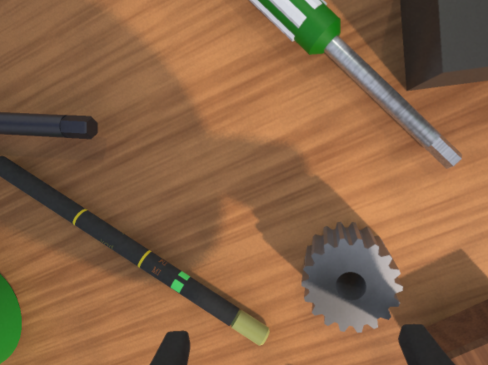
Tell me how to nudge the arm so it's aiming right at the block near (480, 15). Reply in plain English.
Shift 0.042 m to the right and 0.084 m up.
Work out how far left or right the gear is from the claw. Reply in plain English.
Roughly 0.021 m to the right.
how far the pen from gripper fingers
Reply in plain English.
Close to 0.074 m.
Figure out whether the surface at (415, 87) lies left or right of the hand. Reply in plain English.
Pretty sure it's right.
The distance from the gripper fingertips to the screwdriver near (320, 34) is what? Reply in plain English.
It's 0.092 m.
Does the ray from the fingers go within 0.05 m of the surface at (155, 332)?
no
